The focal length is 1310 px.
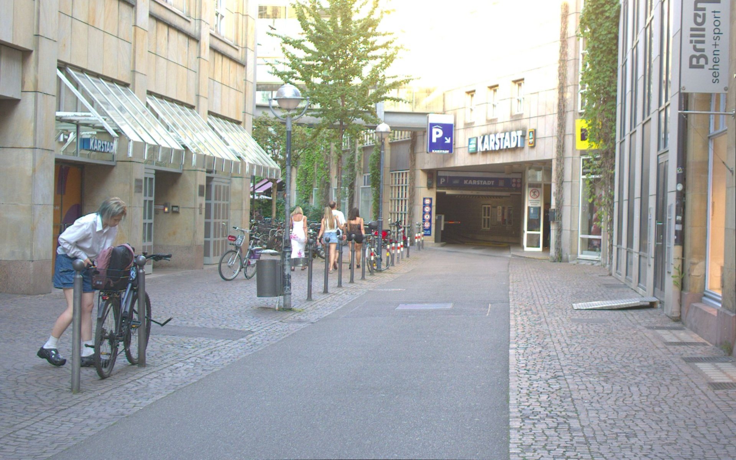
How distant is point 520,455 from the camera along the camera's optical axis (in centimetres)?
828

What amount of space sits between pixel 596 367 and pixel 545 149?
3092 centimetres

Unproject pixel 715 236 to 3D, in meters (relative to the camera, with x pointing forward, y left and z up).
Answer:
(17.39, -4.63, -0.15)

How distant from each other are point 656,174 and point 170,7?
36.1 ft

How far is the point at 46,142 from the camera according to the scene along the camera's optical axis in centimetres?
2098

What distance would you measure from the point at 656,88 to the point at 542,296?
14.4 ft

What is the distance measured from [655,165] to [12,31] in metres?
11.6

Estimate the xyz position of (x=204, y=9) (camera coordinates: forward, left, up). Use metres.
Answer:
(31.00, 3.81, 5.07)

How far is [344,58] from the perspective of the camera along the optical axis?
39250 millimetres

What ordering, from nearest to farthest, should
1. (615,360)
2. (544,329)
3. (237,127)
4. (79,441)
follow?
(79,441), (615,360), (544,329), (237,127)

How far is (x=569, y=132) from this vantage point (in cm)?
4112

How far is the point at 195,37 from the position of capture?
30.1 metres

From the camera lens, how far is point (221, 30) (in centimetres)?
3201

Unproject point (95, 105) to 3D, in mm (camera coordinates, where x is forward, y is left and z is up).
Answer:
(23803, 4898, 2146)

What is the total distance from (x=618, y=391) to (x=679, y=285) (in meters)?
7.99

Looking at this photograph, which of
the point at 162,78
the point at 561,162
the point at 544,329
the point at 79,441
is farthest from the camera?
the point at 561,162

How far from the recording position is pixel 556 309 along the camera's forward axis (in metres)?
20.6

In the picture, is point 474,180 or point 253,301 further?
point 474,180

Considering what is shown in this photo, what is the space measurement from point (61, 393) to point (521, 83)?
36.4 m

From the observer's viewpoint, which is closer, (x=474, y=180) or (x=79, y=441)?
(x=79, y=441)

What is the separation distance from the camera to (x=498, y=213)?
203 feet

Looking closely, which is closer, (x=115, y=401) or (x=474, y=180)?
(x=115, y=401)

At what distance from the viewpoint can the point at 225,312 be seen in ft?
64.2
